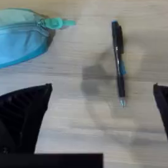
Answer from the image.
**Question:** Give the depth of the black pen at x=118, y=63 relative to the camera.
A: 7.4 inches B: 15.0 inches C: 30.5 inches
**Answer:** B

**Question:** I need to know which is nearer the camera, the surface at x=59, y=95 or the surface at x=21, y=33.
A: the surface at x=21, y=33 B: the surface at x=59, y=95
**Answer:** A

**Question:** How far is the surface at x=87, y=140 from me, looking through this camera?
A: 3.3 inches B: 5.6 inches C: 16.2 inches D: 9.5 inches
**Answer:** C

